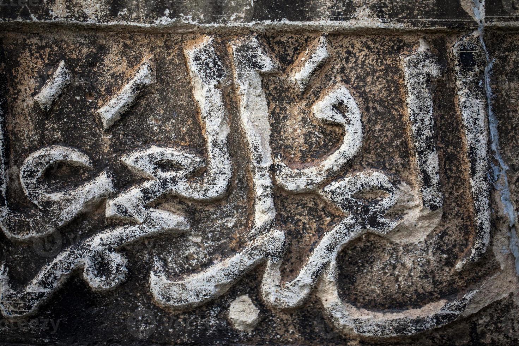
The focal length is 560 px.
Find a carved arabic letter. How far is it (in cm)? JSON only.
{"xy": [333, 237], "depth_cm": 45.8}
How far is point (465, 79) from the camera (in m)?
0.46
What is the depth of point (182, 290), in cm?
46.3
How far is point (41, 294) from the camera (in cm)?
47.1
